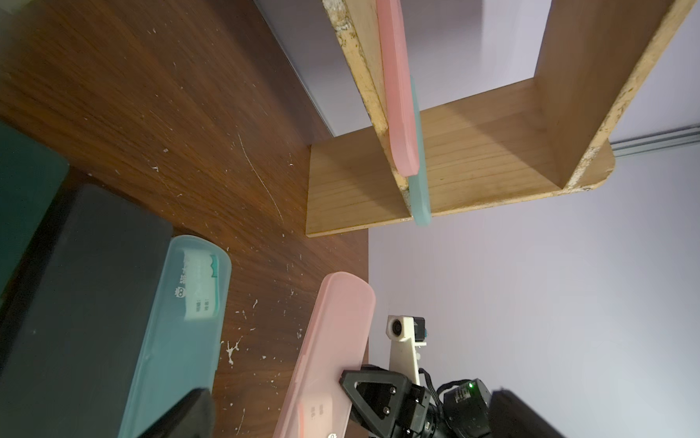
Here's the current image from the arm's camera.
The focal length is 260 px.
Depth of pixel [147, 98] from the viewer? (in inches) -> 11.1 inches
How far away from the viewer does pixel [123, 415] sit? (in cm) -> 18.7 centimeters
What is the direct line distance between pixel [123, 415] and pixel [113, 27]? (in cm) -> 31.0 centimeters
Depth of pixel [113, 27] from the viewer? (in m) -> 0.266 meters
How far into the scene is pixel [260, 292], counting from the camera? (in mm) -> 373 millimeters
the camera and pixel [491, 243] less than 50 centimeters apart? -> no
